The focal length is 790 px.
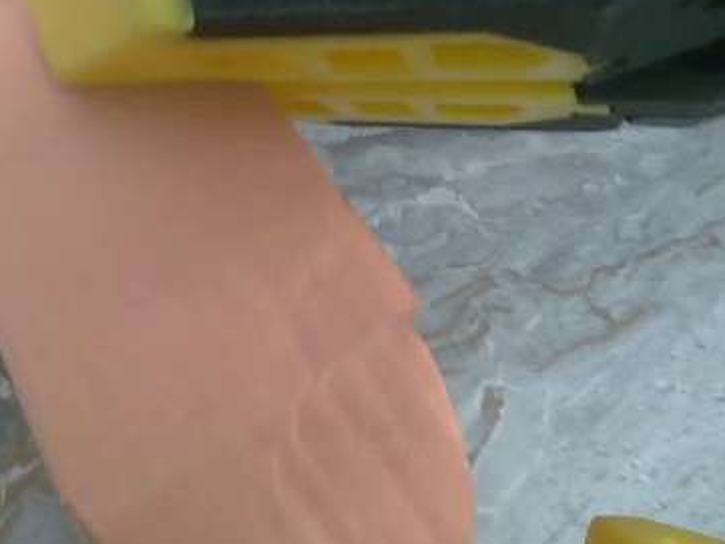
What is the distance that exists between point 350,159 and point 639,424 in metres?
0.112

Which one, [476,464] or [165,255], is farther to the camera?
[476,464]

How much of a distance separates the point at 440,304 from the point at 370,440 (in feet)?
0.496

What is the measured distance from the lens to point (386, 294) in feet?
0.253

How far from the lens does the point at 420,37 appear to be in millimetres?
63

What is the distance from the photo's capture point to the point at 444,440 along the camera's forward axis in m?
0.075

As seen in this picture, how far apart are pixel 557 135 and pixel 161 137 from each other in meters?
0.211

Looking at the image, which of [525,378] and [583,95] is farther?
[525,378]

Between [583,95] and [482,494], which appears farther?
[482,494]

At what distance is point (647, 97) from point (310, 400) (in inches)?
1.86

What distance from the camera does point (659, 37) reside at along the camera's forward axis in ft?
0.214

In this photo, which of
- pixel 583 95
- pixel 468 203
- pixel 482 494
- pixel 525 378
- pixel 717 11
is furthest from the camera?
pixel 468 203

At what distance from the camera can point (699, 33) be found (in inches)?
2.68

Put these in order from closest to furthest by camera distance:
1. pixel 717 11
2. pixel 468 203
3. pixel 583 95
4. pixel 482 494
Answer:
pixel 717 11
pixel 583 95
pixel 482 494
pixel 468 203

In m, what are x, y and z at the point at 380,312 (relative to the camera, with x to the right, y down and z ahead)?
(0.002, 0.004, 0.077)

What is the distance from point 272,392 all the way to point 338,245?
0.016 m

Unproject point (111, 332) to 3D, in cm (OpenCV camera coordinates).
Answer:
(-2.6, 0.6, 7.9)

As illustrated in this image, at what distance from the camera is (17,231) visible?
8.5 cm

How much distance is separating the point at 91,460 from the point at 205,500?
12 mm

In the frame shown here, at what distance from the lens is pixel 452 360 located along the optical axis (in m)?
0.216

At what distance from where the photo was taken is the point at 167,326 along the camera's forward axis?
78 mm

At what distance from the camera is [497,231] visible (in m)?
0.244

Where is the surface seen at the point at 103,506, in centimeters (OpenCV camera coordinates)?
(-2.5, 2.3, 7.5)
